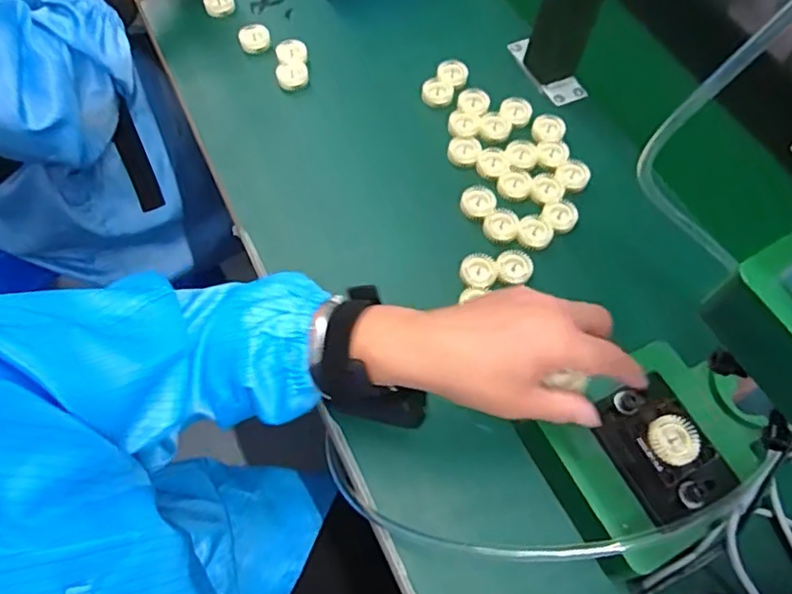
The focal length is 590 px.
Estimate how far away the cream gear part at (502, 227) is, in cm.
53.7
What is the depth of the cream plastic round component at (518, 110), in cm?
60.3
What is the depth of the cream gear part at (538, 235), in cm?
53.6
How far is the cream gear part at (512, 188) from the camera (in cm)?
55.9
